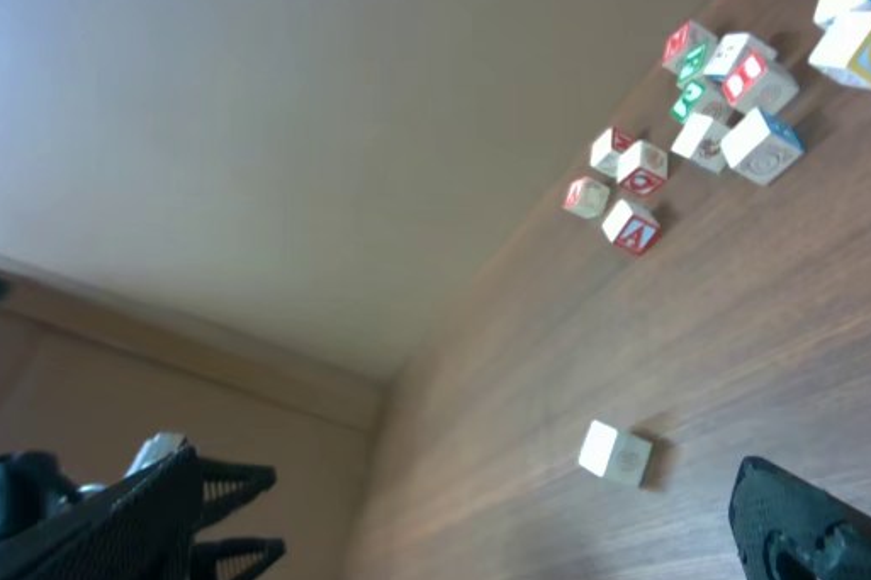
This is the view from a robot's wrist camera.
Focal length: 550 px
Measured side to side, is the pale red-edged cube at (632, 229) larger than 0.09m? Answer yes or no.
No.
